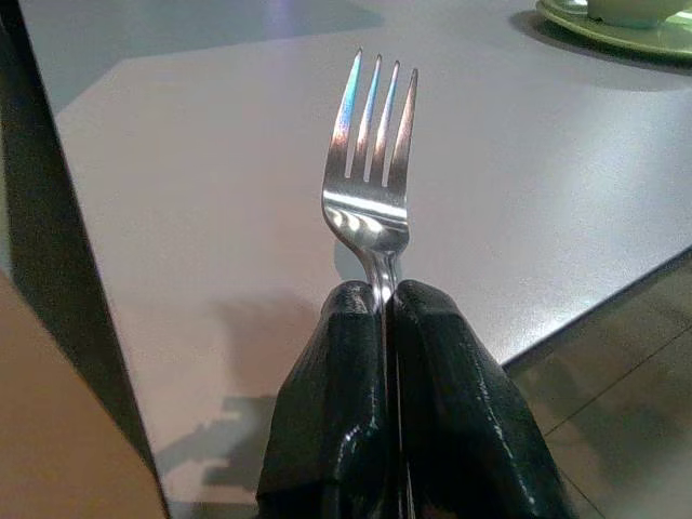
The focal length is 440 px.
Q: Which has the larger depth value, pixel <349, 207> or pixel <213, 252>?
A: pixel <213, 252>
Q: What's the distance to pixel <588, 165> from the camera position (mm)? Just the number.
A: 236
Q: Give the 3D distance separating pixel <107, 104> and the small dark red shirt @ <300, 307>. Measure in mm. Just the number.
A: Not in frame.
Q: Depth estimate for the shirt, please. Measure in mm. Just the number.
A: Shirt not visible.
